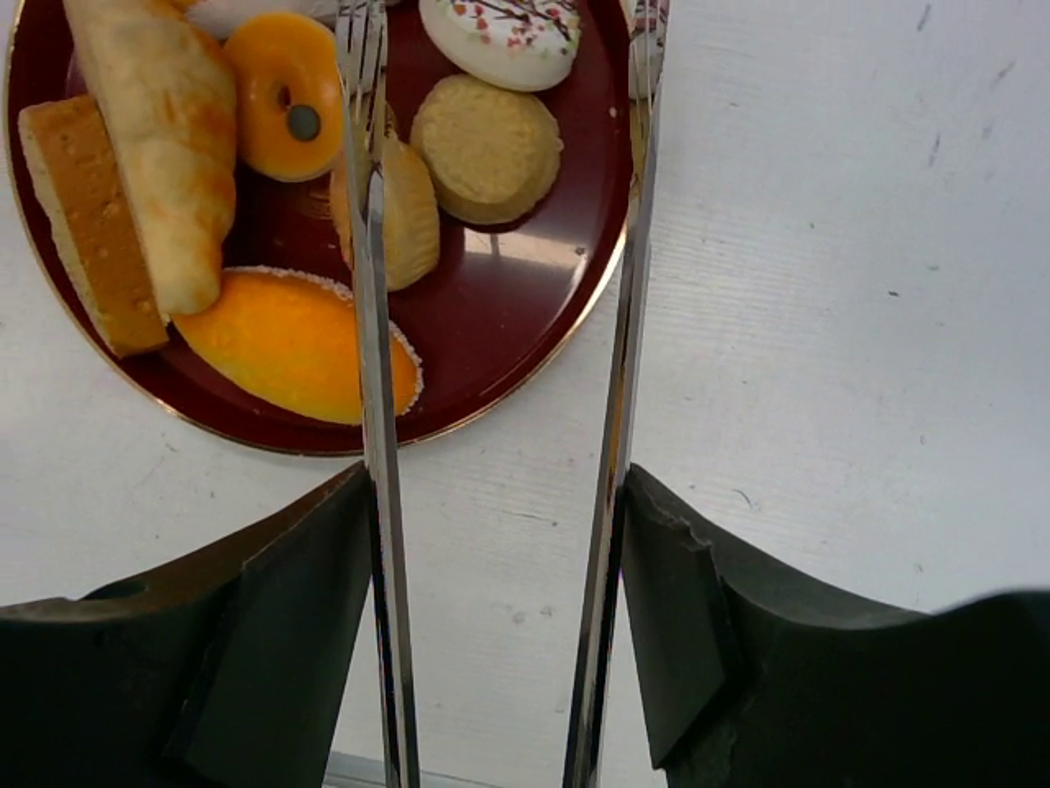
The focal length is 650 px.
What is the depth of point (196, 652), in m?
0.067
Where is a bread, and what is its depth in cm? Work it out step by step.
Pixel: (71, 163)
Opposite edges: (52, 102), (128, 355)
Apparent size = sqrt((128 - 52)^2 + (355 - 102)^2) = 264 px
Actual size ≈ 10.6 cm
Distance from the camera = focal length * actual size / apparent size = 650 * 10.6 / 264 = 26.1 cm
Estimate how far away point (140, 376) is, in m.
0.314
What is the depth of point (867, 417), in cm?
31.8
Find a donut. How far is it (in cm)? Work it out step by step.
Pixel: (519, 45)
Opposite edges: (437, 45), (578, 45)
Apparent size = 578 - 437 = 141 px
Actual size ≈ 5.8 cm
Distance from the camera = focal length * actual size / apparent size = 650 * 5.8 / 141 = 26.7 cm
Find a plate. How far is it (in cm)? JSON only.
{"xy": [509, 294], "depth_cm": 31.9}
